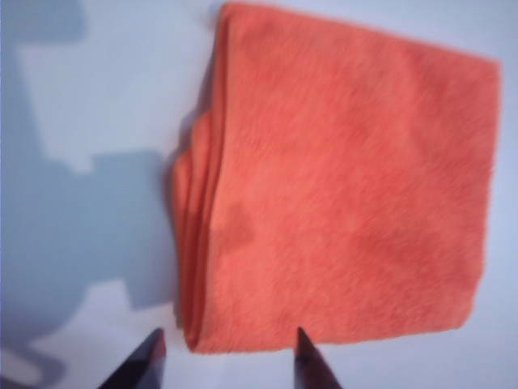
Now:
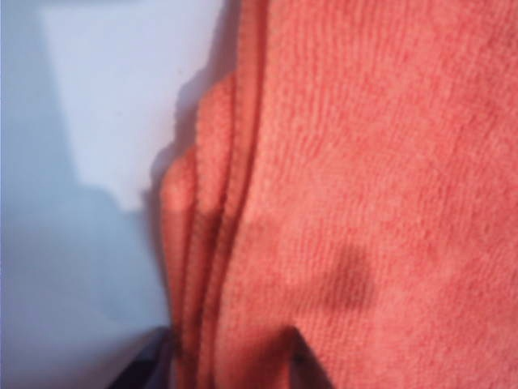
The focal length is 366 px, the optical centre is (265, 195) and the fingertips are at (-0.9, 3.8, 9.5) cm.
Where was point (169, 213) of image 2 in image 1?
[177, 184]
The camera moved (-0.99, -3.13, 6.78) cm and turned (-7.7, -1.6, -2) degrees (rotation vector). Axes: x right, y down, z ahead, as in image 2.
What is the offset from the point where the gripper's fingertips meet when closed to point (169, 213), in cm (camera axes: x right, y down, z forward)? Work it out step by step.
Match in image 1: (177, 184)
Lens distortion: small
Without the rotation = (177, 184) rotated by (7.7, 1.6, 2) degrees = (188, 132)
Shift in y = 132 - 213 = -81 px
Pixels from centre = 132 - 195 = -63 px
Depth = (focal length * move down - pixels from centre * move ahead) / shift = (366 * (-3.13) - (-63) * 6.78) / (-81) = (-1145.58 - (-427.14)) / (-81) = -718.44 / (-81) = 8.9 cm
Right of the camera = (x - centre x) * depth / focal length = (169 - 265) * 8.9 / 366 = -2.3 cm
Down from the camera = (y - centre y) * depth / focal length = (213 - 195) * 8.9 / 366 = 0.4 cm
Offset = (right, down, depth) - fingertips = (-2.3, 0.4, 8.9) - (-0.9, 3.8, 9.5) = (-1.4, -3.4, -0.6) cm
If I closed now, would that point be between the fingertips? no
